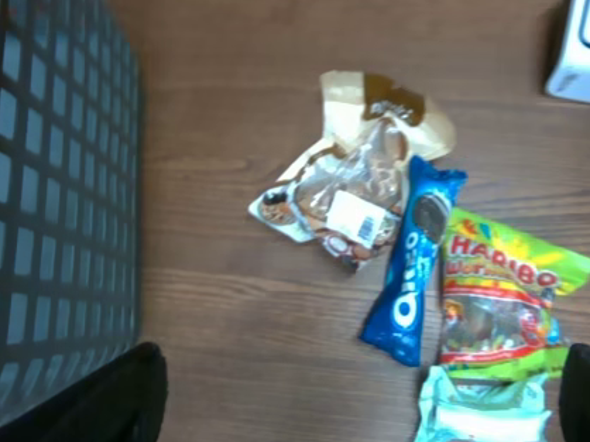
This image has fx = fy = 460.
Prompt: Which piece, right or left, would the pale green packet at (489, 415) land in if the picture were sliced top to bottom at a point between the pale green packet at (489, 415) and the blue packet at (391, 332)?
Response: right

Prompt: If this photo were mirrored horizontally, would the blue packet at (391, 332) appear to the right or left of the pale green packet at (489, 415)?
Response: right

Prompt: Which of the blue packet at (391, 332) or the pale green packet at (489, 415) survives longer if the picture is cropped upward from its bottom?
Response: the blue packet

